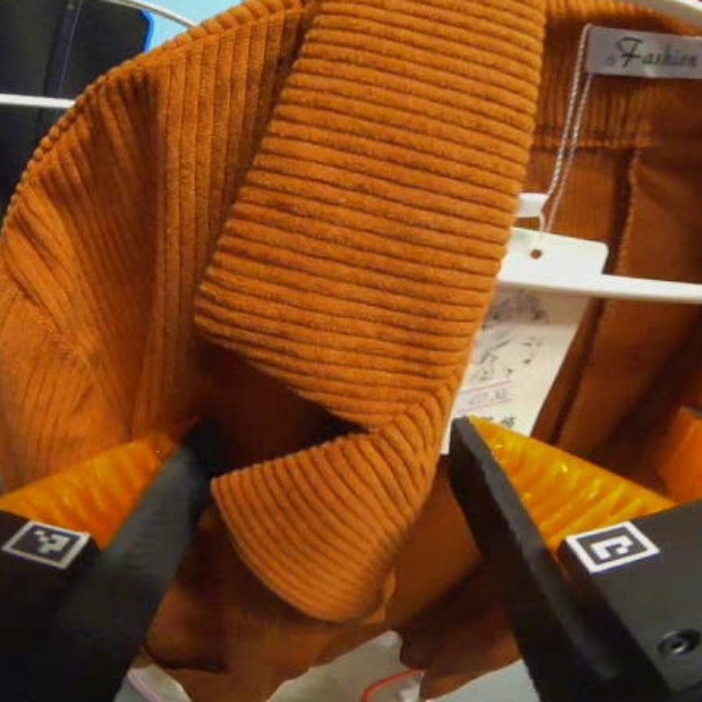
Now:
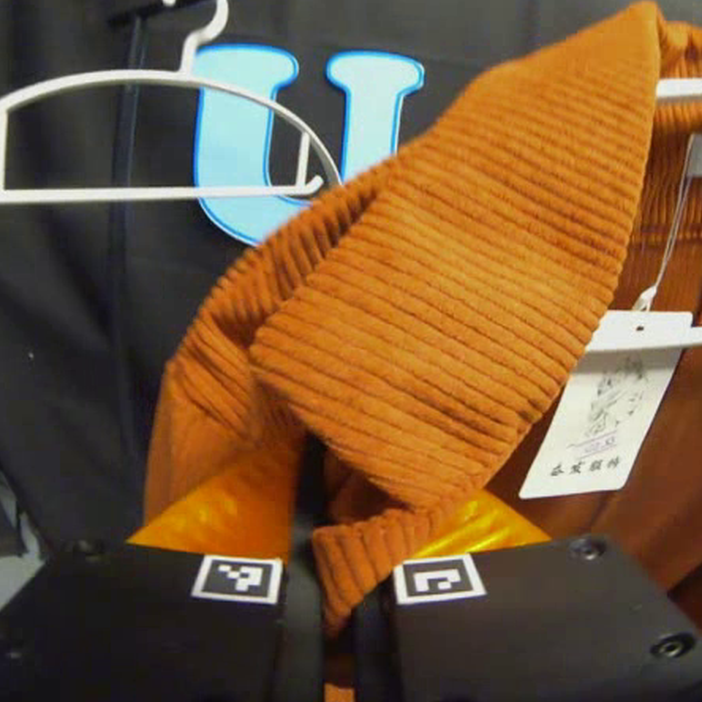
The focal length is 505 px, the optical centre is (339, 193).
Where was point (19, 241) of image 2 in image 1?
out of view
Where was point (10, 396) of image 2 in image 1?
out of view
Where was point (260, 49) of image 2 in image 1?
out of view
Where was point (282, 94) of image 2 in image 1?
hidden
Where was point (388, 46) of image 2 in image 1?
out of view
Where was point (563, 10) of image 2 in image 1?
out of view
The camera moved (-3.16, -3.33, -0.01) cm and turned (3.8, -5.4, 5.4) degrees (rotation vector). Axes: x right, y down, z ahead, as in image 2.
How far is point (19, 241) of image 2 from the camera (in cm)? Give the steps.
In image 1: out of view, so can't triangulate
Depth ≈ 73.7 cm
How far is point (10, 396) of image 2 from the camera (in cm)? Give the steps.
In image 1: out of view, so can't triangulate
Depth ≈ 74.6 cm
